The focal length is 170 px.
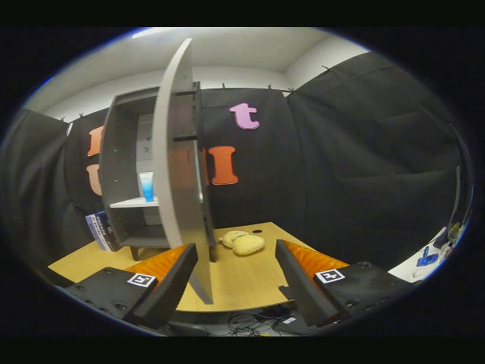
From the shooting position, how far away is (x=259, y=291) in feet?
1.35

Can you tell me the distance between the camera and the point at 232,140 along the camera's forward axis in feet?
3.86

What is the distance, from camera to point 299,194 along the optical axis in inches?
49.61

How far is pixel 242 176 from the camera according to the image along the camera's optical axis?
46.96 inches

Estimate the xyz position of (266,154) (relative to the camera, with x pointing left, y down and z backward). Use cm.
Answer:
(-18.0, -23.2, -121.3)

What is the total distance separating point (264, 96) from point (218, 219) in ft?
3.96

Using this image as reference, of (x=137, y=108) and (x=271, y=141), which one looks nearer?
(x=137, y=108)

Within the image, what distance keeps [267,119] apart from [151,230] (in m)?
1.17

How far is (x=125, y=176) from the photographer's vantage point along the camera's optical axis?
644 mm

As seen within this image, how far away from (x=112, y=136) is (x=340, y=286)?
818mm

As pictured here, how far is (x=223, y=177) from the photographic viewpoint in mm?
1172

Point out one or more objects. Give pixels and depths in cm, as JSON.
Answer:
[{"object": "wooden table", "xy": [241, 283], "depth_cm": 46.4}, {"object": "grey cabinet", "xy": [125, 166], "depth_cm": 64.1}, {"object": "yellow plush toy", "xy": [242, 242], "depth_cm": 69.3}, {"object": "blue-and-white tube", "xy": [147, 186], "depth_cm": 53.5}]

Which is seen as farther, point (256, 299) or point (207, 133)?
point (207, 133)

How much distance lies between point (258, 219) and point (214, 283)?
2.591 ft

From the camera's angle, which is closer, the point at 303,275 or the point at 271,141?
the point at 303,275

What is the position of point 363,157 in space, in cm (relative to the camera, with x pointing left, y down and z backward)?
(-72.3, -17.2, -78.8)

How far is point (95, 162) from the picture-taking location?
35.97 inches

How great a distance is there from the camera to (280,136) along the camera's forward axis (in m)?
1.23
